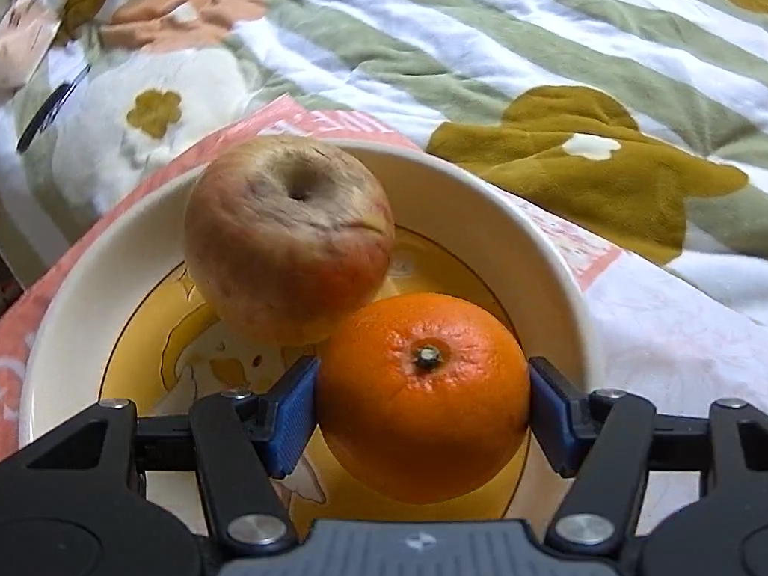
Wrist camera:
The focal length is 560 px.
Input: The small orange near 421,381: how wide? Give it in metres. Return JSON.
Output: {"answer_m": 0.048}
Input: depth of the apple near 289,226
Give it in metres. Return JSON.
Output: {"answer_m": 0.162}
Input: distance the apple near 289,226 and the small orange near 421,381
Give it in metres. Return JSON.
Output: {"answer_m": 0.070}
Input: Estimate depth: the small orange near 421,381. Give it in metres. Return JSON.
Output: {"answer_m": 0.113}
